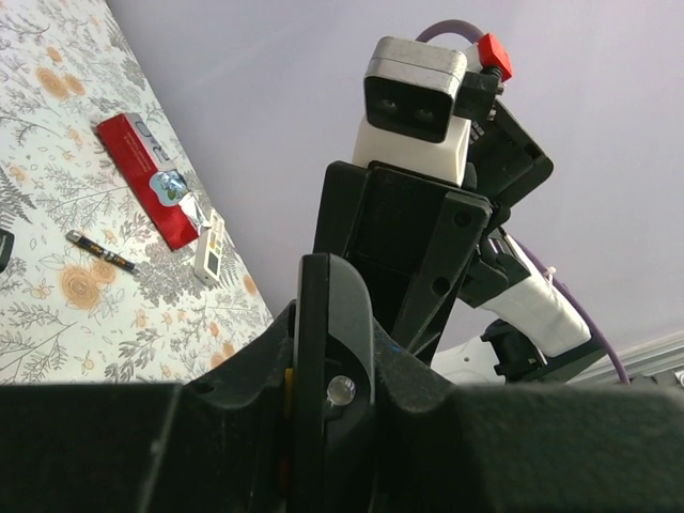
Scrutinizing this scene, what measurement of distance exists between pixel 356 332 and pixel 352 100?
0.709m

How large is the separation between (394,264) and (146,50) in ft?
2.478

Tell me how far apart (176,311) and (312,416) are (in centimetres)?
49.4

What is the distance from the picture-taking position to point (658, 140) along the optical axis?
0.674 metres

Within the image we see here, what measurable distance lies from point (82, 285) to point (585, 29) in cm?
79.0

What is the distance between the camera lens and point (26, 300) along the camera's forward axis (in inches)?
13.65

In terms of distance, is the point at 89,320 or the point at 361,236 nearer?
the point at 361,236

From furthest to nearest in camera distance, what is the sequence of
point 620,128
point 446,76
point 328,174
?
1. point 620,128
2. point 328,174
3. point 446,76

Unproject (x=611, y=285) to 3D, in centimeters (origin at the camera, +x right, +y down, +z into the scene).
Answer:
(50.0, 4.6, 74.5)

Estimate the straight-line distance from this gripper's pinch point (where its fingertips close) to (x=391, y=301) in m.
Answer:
0.082

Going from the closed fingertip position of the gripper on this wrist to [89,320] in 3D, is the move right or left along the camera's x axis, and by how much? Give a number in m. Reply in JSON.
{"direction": "left", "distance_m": 0.233}

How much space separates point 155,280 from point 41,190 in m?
0.157

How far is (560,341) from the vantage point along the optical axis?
452mm

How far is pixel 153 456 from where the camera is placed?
3.1cm

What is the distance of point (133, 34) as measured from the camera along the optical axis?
2.464 feet

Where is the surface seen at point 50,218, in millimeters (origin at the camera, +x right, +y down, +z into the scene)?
(-276, -41, 405)

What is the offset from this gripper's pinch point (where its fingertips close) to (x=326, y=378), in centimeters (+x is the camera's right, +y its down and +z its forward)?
(0.0, 0.5, -6.9)

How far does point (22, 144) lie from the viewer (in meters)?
0.411

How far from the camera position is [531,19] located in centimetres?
66.0

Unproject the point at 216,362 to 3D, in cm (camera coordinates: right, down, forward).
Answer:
(-15.8, 13.7, 56.2)

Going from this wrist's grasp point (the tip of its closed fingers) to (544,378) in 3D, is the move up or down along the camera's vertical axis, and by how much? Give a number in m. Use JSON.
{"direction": "down", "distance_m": 0.118}

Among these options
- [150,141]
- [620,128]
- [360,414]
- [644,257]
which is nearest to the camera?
[360,414]

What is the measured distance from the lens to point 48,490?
2.9 centimetres

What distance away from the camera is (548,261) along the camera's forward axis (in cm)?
74.8

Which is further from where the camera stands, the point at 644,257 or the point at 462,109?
the point at 644,257

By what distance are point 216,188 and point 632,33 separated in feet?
2.411

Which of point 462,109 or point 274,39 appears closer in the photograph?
point 462,109
